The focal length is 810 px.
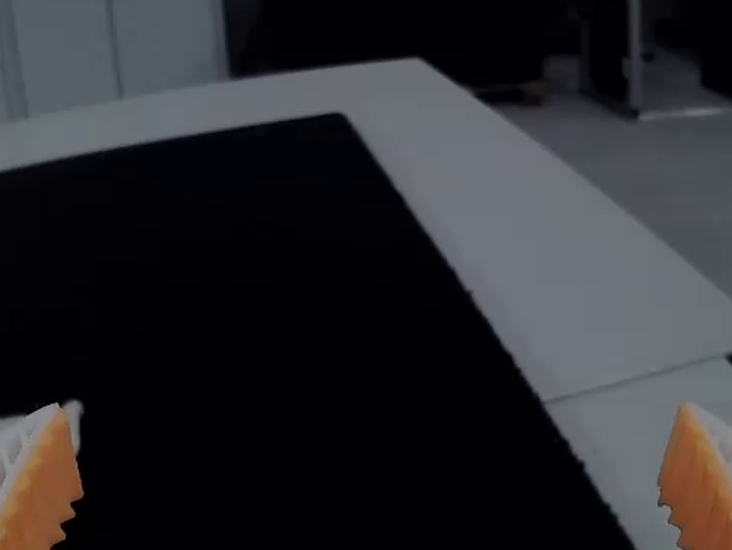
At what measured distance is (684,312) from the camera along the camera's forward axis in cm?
53.1

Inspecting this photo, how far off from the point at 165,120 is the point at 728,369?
2.455 feet

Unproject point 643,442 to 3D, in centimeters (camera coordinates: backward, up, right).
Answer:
(-41.5, -9.1, 15.4)

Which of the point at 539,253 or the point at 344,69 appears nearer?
the point at 539,253

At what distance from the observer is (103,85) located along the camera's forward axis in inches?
135.51

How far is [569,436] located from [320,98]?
0.686 metres

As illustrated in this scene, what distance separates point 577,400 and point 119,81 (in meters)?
3.383

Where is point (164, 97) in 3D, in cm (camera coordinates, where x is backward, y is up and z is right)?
(-108.9, 25.2, -28.4)

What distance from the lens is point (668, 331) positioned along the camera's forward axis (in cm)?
51.2

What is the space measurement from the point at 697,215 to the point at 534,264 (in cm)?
210.1

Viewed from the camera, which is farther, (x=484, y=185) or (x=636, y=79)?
(x=636, y=79)

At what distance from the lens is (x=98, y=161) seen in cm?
80.9

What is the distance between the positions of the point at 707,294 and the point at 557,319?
0.419 feet

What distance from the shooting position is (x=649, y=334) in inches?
20.10

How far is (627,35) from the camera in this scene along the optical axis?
10.121ft

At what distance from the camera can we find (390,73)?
110.8 centimetres

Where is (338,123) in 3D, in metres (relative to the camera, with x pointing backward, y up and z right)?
(-0.856, 0.162, -0.029)

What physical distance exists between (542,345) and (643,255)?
0.526ft

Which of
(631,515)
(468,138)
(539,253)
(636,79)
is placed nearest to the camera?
(631,515)

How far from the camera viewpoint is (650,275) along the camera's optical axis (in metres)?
0.579

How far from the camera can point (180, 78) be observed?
3.521 meters

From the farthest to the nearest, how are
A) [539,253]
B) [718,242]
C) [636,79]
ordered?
[636,79] > [718,242] > [539,253]
